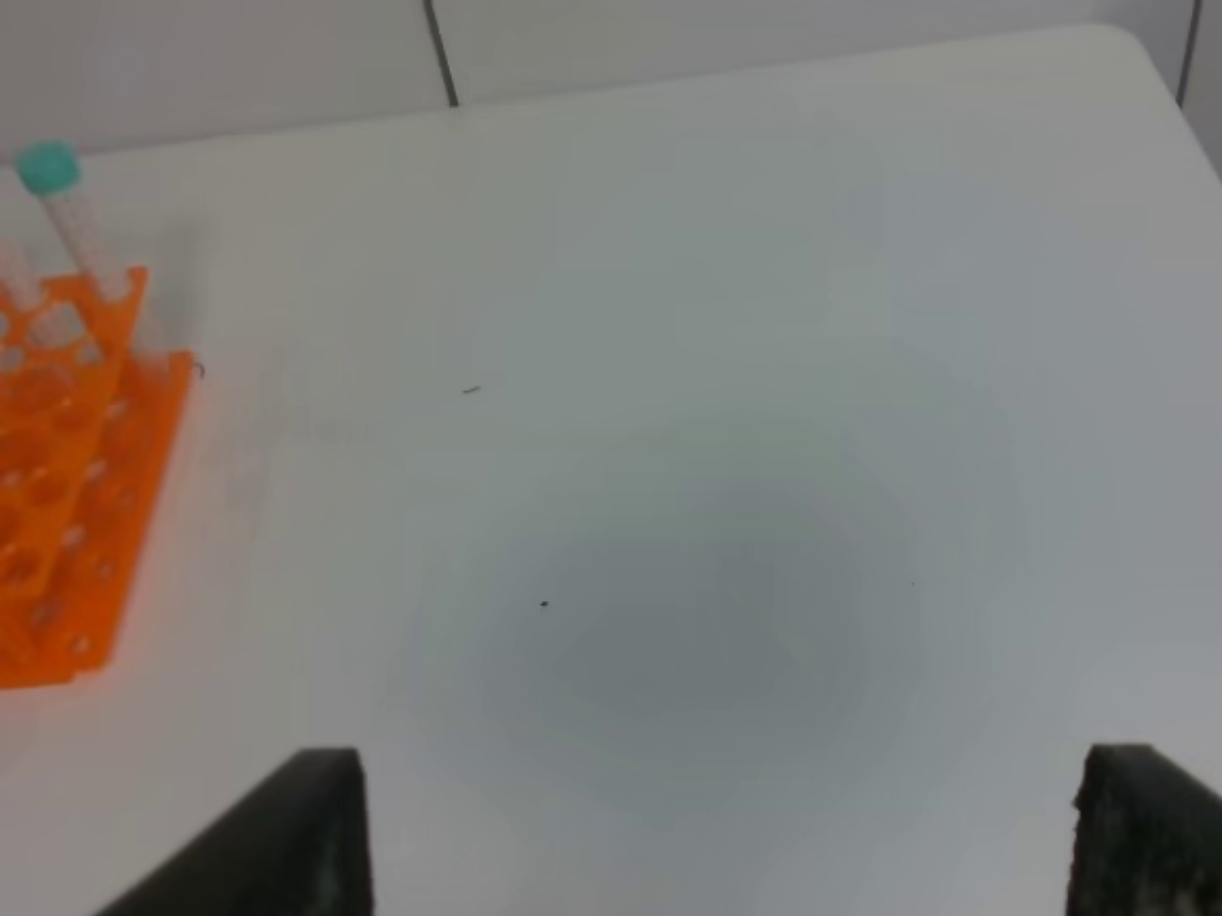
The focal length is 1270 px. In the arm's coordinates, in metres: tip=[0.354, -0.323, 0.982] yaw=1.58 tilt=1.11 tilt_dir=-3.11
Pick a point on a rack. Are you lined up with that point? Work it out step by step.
Rack: at (53, 528)
Spot straight below the gripper: below the image
Error right in the image ≈ -0.231 m
Error up in the image ≈ 0.235 m
Image right, in the arm's axes = (cos(yaw), sin(yaw)) = (cos(1.58), sin(1.58)) = (-0.009, 1.000)
Image up, in the arm's axes = (-sin(yaw), cos(yaw)) = (-1.000, -0.009)
Move = error right × image right + error up × image up = -0.231 × (-0.009, 1.000) + 0.235 × (-1.000, -0.009) = (-0.233, -0.233) m
Target = tip + move = (0.354, -0.323) + (-0.233, -0.233) = (0.121, -0.556) m
Length of the move = √((-0.233)² + (-0.233)²) = 0.330 m
Lined up (within 0.02 m)? 0.330 ≥ 0.02, so no
